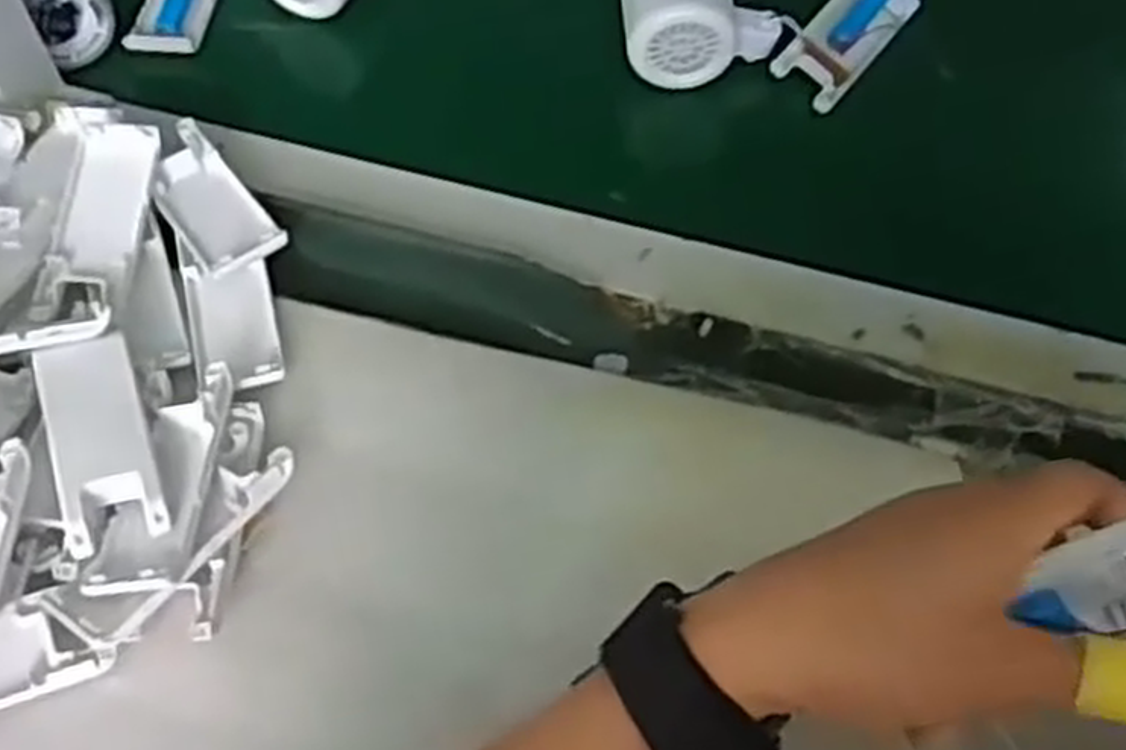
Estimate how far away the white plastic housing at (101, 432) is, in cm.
49.5
